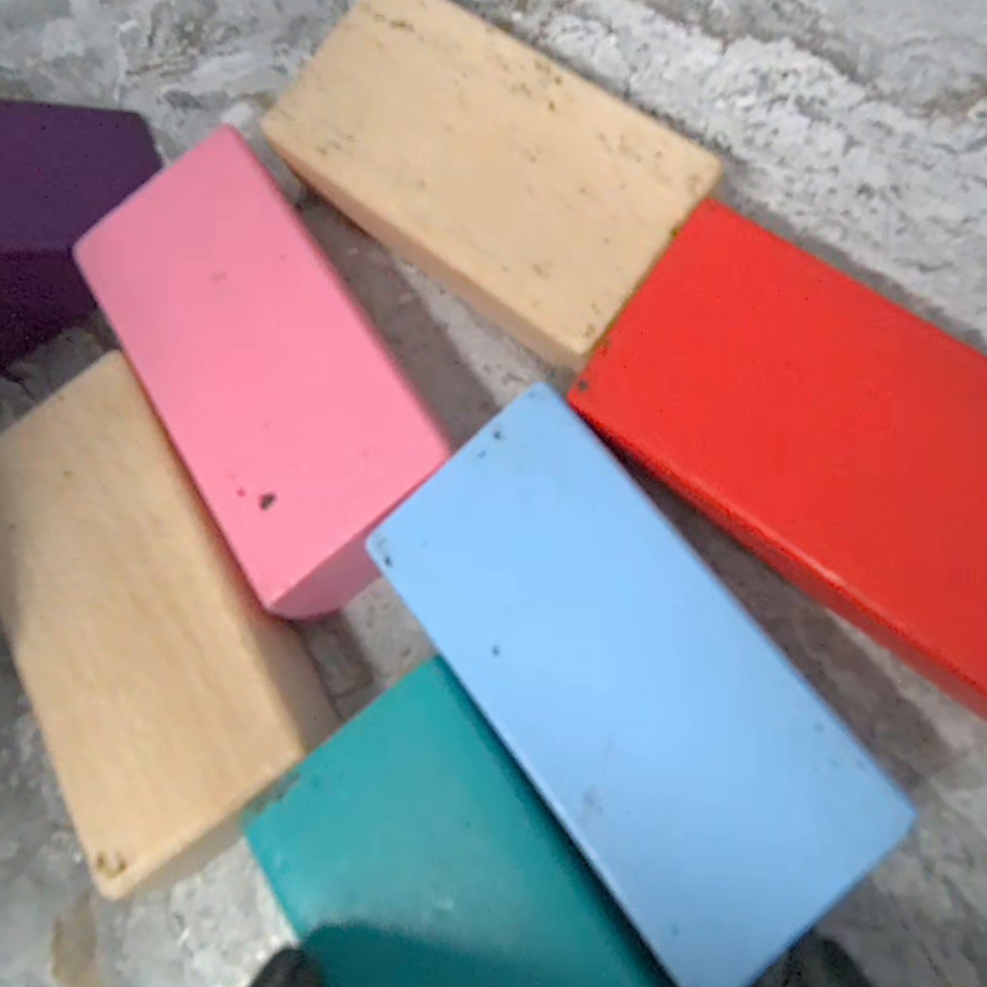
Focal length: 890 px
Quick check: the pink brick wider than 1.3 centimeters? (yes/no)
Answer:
Yes.
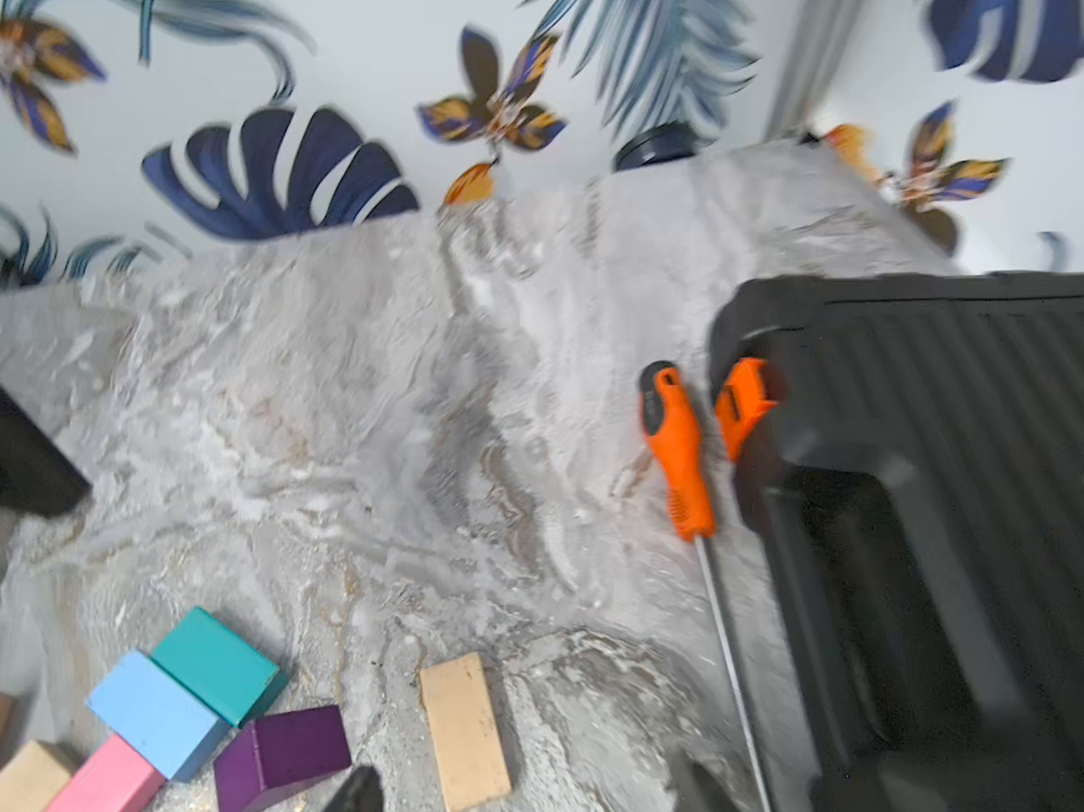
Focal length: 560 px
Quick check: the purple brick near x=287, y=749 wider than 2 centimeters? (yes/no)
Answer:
Yes.
